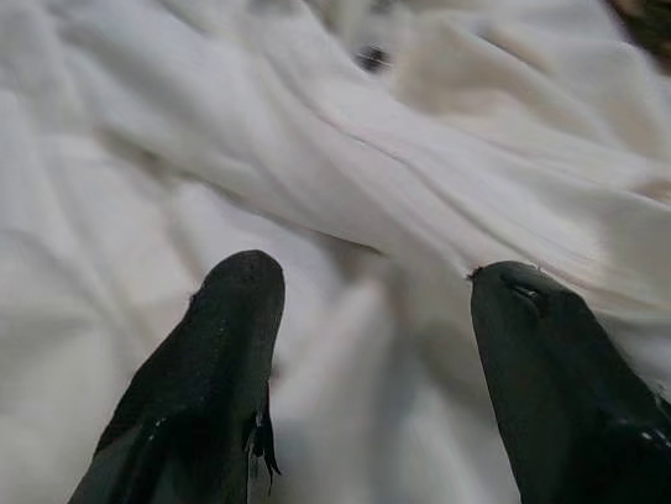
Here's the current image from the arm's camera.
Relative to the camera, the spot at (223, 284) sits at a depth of 8 centimetres.
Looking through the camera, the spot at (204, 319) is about 7 centimetres away.
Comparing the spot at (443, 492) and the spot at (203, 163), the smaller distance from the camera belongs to the spot at (443, 492).
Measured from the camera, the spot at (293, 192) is 17 centimetres away.
